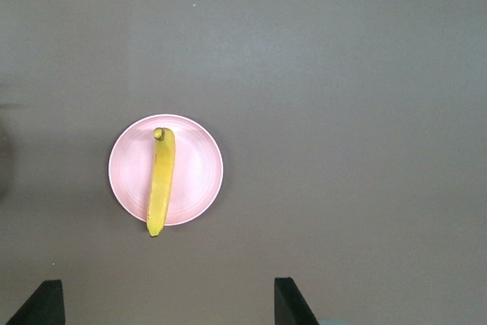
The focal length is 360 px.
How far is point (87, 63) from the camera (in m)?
0.603
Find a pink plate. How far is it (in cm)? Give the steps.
Pixel: (197, 177)
Edges: (111, 158), (221, 180)
Size in the image = sqrt((221 - 111)^2 + (180 - 158)^2) = 112 px
Physical size: about 19.6 cm
Distance from the camera = focal length * physical size / size in the image = 360 * 19.6 / 112 = 63.0 cm
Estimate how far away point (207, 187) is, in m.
0.639
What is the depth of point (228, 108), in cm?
62.7
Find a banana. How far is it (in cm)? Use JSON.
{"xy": [165, 146], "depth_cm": 58.3}
